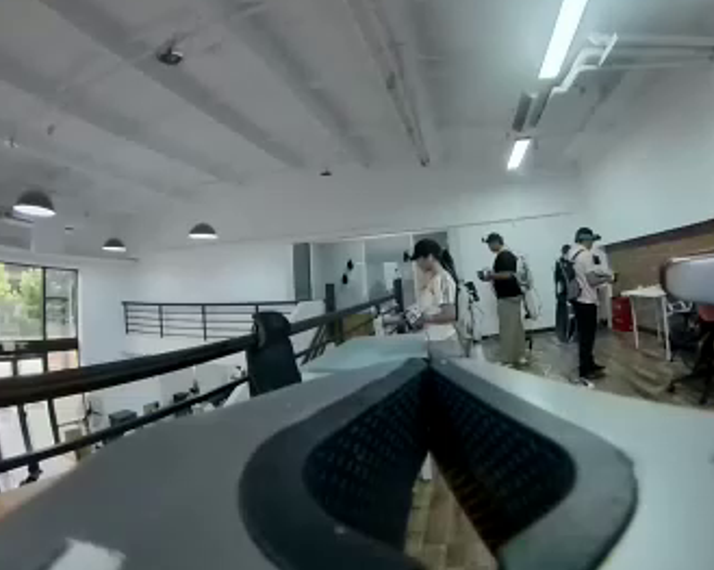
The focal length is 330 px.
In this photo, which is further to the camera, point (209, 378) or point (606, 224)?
point (209, 378)

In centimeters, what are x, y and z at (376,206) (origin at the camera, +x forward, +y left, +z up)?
(635.8, -35.9, 153.1)

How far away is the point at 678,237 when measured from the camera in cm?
267.2

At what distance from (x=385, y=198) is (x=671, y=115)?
16.424ft

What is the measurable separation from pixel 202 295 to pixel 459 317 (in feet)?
21.975

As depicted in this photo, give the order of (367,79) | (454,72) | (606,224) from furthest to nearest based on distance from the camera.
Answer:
(606,224)
(367,79)
(454,72)

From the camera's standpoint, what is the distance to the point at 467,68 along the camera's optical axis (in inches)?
114.43

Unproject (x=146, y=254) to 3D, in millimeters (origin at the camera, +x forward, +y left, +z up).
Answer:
(7940, 5322, 546)

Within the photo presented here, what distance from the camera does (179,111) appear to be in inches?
161.36

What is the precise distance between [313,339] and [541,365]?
3941mm

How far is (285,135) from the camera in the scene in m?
5.171

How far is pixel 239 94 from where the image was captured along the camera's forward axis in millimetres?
3864

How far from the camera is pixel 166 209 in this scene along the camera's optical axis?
7.673 m

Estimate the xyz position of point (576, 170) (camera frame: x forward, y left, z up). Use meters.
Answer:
(5.050, -4.163, 2.075)

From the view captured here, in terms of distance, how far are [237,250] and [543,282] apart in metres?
6.280

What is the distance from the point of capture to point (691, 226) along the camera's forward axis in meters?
2.406

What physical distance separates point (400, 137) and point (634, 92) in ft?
12.180

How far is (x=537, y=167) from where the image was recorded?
17.395 feet

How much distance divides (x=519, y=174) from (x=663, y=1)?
4167 millimetres

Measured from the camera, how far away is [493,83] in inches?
124.03

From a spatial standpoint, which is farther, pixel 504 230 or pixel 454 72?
pixel 504 230

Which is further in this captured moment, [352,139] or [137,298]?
[137,298]

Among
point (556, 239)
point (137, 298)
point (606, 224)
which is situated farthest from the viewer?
point (137, 298)
